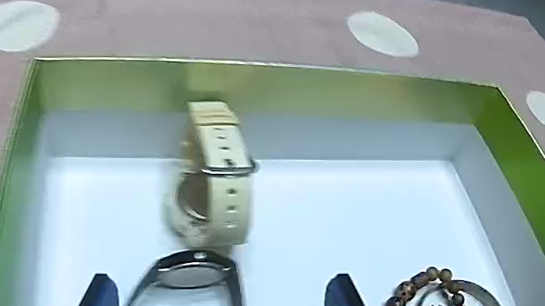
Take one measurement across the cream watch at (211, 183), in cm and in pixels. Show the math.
Physical size: about 7.1 cm
Endpoints: (203, 247), (222, 103)
Size in pixels = sqrt((222 - 203)^2 + (247 - 103)^2) = 145 px
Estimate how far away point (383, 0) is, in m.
0.469
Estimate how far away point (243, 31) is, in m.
0.385
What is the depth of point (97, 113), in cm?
24.8
